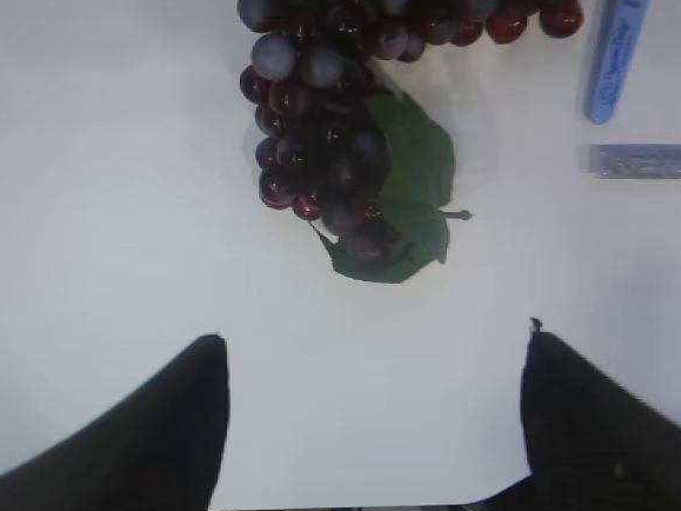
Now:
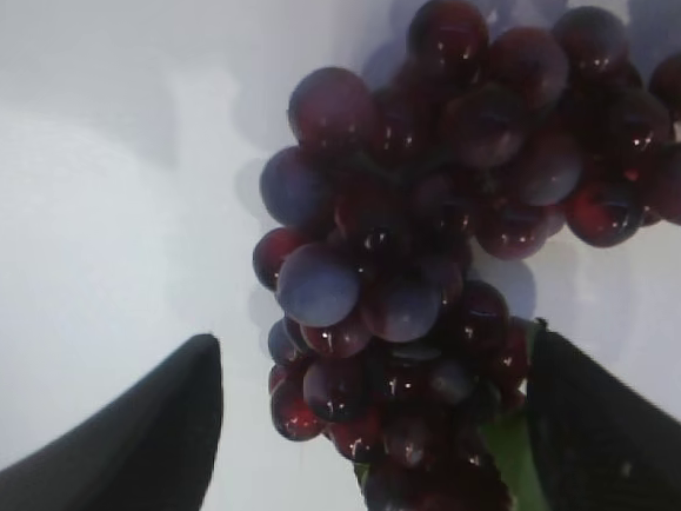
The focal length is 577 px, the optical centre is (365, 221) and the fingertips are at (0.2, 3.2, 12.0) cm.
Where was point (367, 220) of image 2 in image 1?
[298, 21]
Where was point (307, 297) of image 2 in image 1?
[266, 53]
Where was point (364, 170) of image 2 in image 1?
[294, 1]
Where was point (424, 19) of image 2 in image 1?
out of view
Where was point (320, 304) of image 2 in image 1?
[274, 57]
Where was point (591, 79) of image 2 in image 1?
out of view
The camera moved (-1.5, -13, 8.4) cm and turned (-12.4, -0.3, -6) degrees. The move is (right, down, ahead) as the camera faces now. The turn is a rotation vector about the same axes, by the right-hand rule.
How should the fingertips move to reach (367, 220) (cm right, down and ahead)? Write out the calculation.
Match in image 1: (298, 21)
Lens distortion: small
With the camera's turn undone = (298, 21) rotated by (12.4, 0.3, 6) degrees = (325, -139)
Disparity in y = -139 - 220 = -359 px
Pixels from centre = -139 - 221 = -360 px
Depth = (focal length × move down - pixels from centre × move ahead) / disparity = (577 × (-13) - (-360) × 8.4) / (-359) = (-7501 - (-3024)) / (-359) = -4477 / (-359) = 12.5 cm
Right of the camera = (x - centre x) × depth / focal length = (367 - 365) × 12.5 / 577 = 0.0 cm
Down from the camera = (y - centre y) × depth / focal length = (220 - 221) × 12.5 / 577 = 0.0 cm
From the fingertips = (right, down, depth) - fingertips = (0.0, 0.0, 12.5) - (0.2, 3.2, 12.0) = (-0.2, -3.2, 0.5) cm
Between the fingers? no
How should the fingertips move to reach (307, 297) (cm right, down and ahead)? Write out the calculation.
Match in image 1: (266, 53)
Lens distortion: small
With the camera's turn undone = (266, 53) rotated by (12.4, 0.3, 6) degrees = (287, -104)
Disparity in y = -104 - 297 = -401 px
Pixels from centre = -104 - 221 = -325 px
Depth = (focal length × move down - pixels from centre × move ahead) / disparity = (577 × (-13) - (-325) × 8.4) / (-401) = (-7501 - (-2730)) / (-401) = -4771 / (-401) = 11.9 cm
Right of the camera = (x - centre x) × depth / focal length = (307 - 365) × 11.9 / 577 = -1.2 cm
Down from the camera = (y - centre y) × depth / focal length = (297 - 221) × 11.9 / 577 = 1.6 cm
From the fingertips = (right, down, depth) - fingertips = (-1.2, 1.6, 11.9) - (0.2, 3.2, 12.0) = (-1.4, -1.6, -0.1) cm
Between the fingers? maybe
